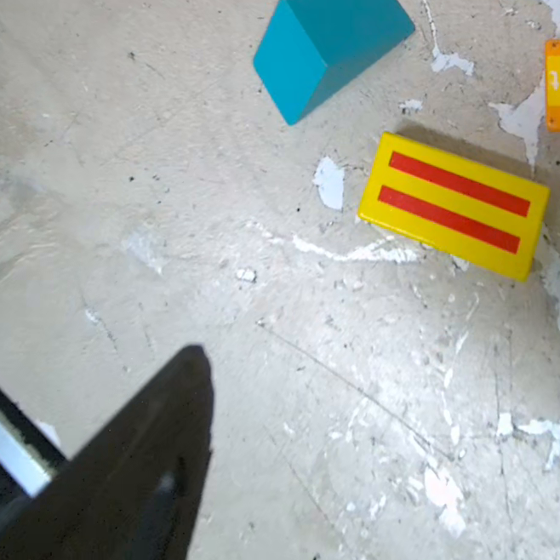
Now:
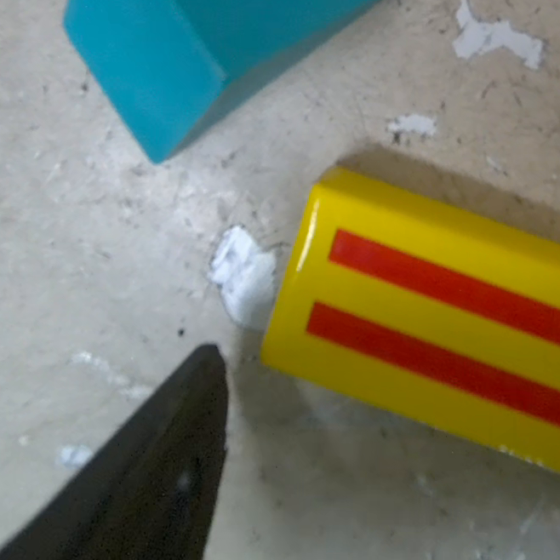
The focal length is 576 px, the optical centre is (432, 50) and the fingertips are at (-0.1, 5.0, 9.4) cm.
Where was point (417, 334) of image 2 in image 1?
[430, 201]
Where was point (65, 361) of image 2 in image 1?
[243, 225]
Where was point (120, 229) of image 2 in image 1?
[271, 158]
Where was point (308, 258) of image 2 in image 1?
[378, 164]
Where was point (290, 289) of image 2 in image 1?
[370, 179]
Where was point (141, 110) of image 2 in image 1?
[285, 98]
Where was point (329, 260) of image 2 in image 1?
[388, 165]
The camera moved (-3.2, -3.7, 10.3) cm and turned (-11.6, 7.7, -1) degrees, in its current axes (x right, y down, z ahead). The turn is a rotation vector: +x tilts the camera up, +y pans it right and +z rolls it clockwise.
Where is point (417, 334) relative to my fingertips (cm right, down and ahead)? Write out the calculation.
In image 1: (430, 201)
Lens distortion: small
Without the rotation = (430, 201) rotated by (11.6, -7.7, 1) degrees = (352, 81)
Disparity in y = 81 - 334 = -253 px
Pixels from centre = 81 - 50 = 31 px
Depth = (focal length · move down - pixels from centre · move ahead) / disparity = (576 · (-3.7) - 31 · 10.3) / (-253) = (-2131.2 - 319.3) / (-253) = -2450.5 / (-253) = 9.7 cm
Right of the camera ≈ -0.3 cm
Down from the camera ≈ 4.5 cm
From the fingertips = (right, down, depth) - fingertips = (-0.3, 4.5, 9.7) - (-0.1, 5.0, 9.4) = (-0.2, -0.5, 0.3) cm
Between the fingers? yes
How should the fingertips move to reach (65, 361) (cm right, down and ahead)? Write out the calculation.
In image 1: (243, 225)
Lens distortion: small
Without the rotation = (243, 225) rotated by (11.6, -7.7, 1) degrees = (160, 105)
Disparity in y = 105 - 361 = -256 px
Pixels from centre = 105 - 50 = 55 px
Depth = (focal length · move down - pixels from centre · move ahead) / disparity = (576 · (-3.7) - 55 · 10.3) / (-256) = (-2131.2 - 566.5) / (-256) = -2697.7 / (-256) = 10.5 cm
Right of the camera ≈ -6.7 cm
Down from the camera ≈ 5.3 cm
From the fingertips = (right, down, depth) - fingertips = (-6.7, 5.3, 10.5) - (-0.1, 5.0, 9.4) = (-6.6, 0.3, 1.1) cm
Between the fingers? no
